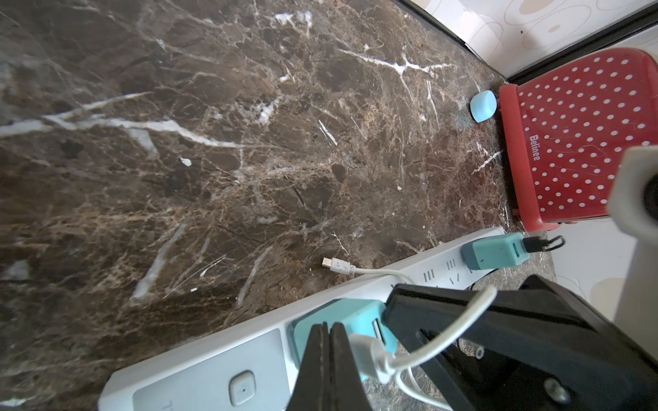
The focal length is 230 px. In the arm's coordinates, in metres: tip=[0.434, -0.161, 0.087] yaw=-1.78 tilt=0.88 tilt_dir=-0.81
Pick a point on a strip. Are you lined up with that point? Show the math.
Strip: pixel (213, 365)
Going straight down, the gripper lands at: (270, 309)
Offset right in the image ≈ -0.033 m
Offset up in the image ≈ -0.017 m
Image right, in the arm's axes = (cos(yaw), sin(yaw)) = (cos(-1.78), sin(-1.78)) = (-0.208, -0.978)
Image up, in the arm's axes = (-sin(yaw), cos(yaw)) = (0.978, -0.208)
Move = offset right * image right + offset up * image up = -0.033 * (-0.208, -0.978) + (-0.017) * (0.978, -0.208) = (-0.010, 0.036) m
New position = tip + move = (0.434, -0.161) + (-0.010, 0.036) = (0.424, -0.125) m
Distance to move = sqrt((-0.010)^2 + 0.036^2) = 0.037 m
Lined up (within 0.02 m)? 0.037 >= 0.02, so no
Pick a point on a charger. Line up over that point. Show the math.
Charger: pixel (356, 311)
Going straight down, the gripper lands at: (270, 309)
Offset right in the image ≈ 0.025 m
Offset up in the image ≈ 0.004 m
Image right, in the arm's axes = (cos(yaw), sin(yaw)) = (cos(-1.78), sin(-1.78)) = (-0.208, -0.978)
Image up, in the arm's axes = (-sin(yaw), cos(yaw)) = (0.978, -0.208)
Move = offset right * image right + offset up * image up = 0.025 * (-0.208, -0.978) + 0.004 * (0.978, -0.208) = (-0.001, -0.025) m
New position = tip + move = (0.434, -0.161) + (-0.001, -0.025) = (0.433, -0.186) m
Distance to move = sqrt((-0.001)^2 + (-0.025)^2) = 0.025 m
Lined up before moving (within 0.02 m)? 0.025 >= 0.02, so no
